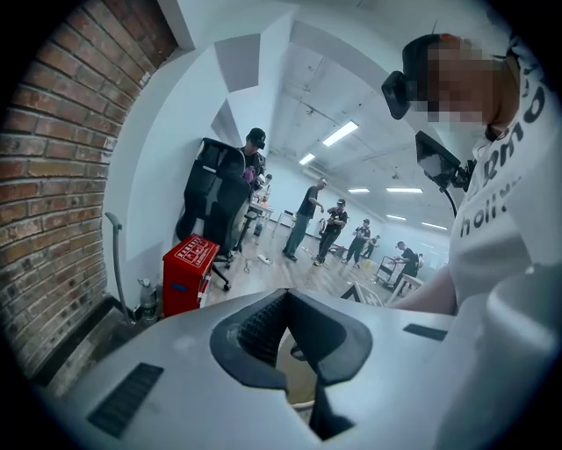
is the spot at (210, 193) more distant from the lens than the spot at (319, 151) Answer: nope
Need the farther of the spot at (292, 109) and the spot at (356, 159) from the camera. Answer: spot at (356, 159)
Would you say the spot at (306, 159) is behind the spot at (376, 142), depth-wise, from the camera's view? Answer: yep
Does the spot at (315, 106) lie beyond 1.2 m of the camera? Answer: yep
